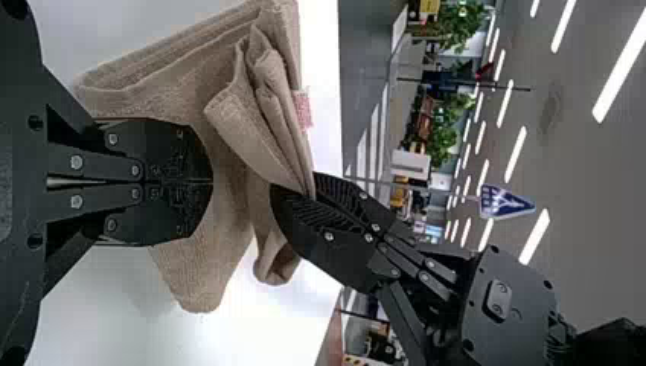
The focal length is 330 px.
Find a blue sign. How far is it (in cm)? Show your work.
Location: (503, 205)
Endpoints: (480, 202), (530, 202)
Size in the image = 530 - 480 = 50 px
True size: about 49.1 cm
Depth = focal length * true size / size in the image = 330 * 49.1 / 50 = 324.1 cm
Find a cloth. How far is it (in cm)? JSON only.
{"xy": [212, 80], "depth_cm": 19.4}
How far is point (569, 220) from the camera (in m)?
4.060
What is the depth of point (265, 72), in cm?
17.0
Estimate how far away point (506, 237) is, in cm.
630.4
